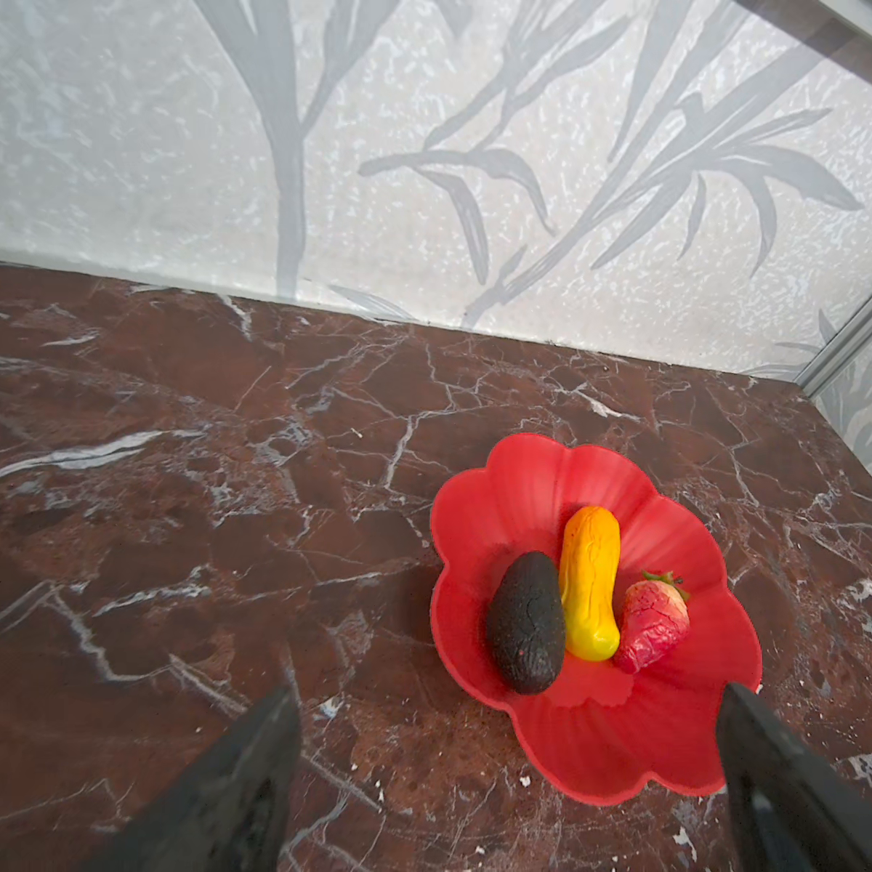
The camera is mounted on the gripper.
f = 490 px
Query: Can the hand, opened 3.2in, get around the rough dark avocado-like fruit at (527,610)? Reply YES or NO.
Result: YES.
